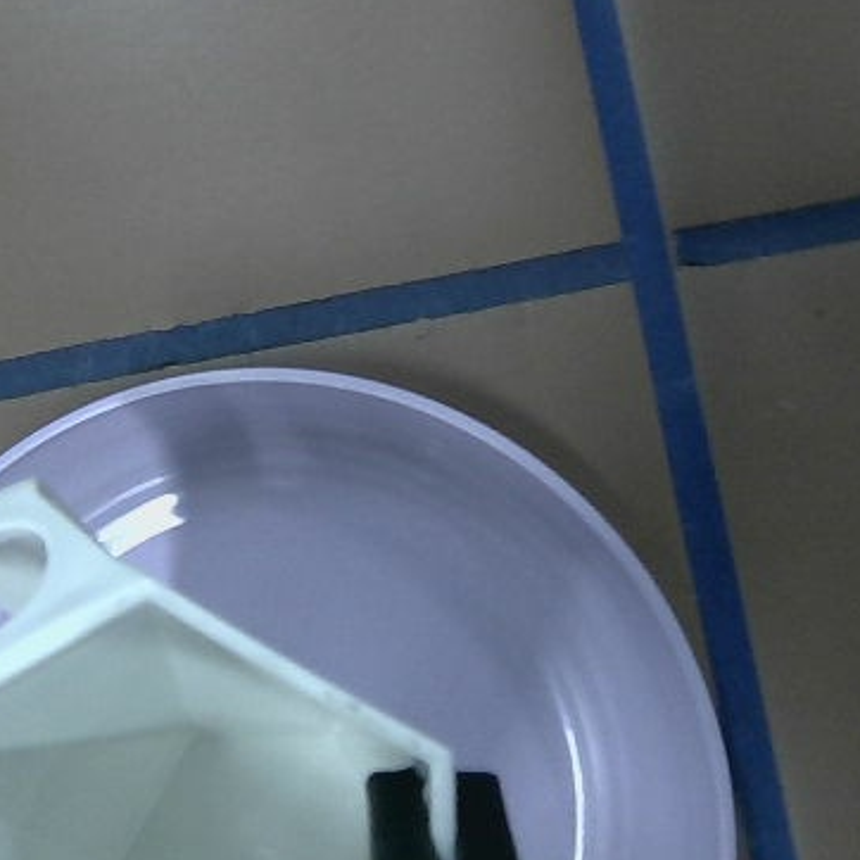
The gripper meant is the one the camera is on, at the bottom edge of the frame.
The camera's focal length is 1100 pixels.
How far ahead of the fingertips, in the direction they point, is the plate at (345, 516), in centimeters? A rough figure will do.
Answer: 10
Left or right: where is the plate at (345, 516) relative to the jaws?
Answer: left
